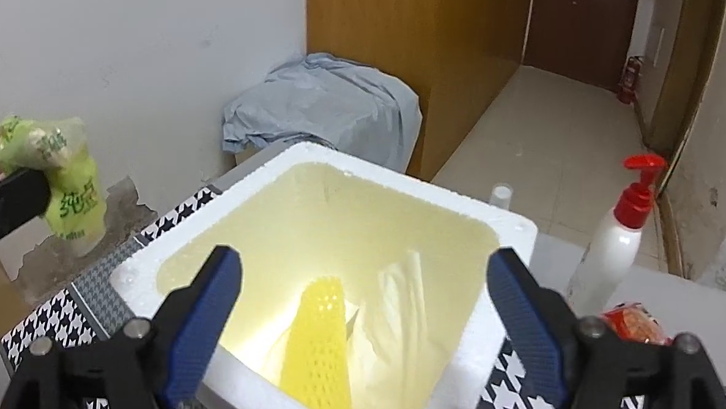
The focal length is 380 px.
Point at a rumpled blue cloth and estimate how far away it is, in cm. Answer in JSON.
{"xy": [326, 100], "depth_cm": 128.7}
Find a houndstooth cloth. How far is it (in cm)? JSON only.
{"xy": [504, 400], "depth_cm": 24.6}
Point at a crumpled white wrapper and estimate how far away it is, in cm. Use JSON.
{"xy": [399, 303], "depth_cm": 25.2}
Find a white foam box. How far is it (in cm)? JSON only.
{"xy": [511, 233], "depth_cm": 20.0}
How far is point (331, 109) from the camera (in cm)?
122.8
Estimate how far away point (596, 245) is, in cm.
23.7
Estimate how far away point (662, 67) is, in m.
2.048
